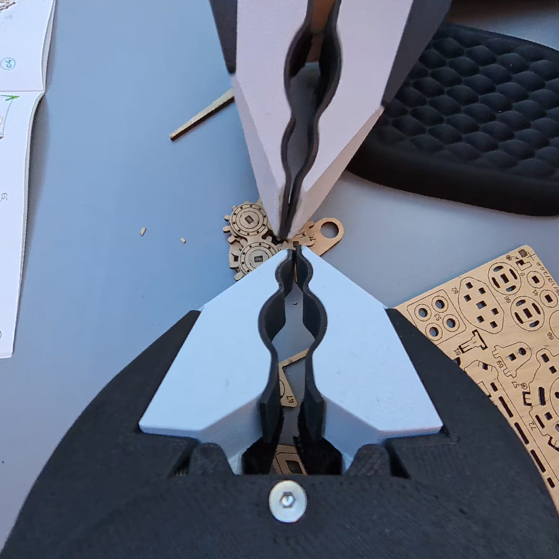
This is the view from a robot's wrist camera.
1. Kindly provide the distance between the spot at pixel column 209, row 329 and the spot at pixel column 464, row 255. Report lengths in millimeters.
156
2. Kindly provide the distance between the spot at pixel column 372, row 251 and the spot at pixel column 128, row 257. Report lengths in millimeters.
130
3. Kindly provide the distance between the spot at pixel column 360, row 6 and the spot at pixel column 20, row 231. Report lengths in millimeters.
185
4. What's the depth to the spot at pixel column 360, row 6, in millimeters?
114
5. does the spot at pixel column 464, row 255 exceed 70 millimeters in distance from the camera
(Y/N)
Y
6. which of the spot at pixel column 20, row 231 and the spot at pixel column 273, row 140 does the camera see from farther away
spot at pixel column 20, row 231
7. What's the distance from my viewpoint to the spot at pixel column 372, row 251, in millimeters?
176
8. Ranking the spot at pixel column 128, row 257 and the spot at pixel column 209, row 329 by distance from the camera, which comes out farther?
spot at pixel column 128, row 257
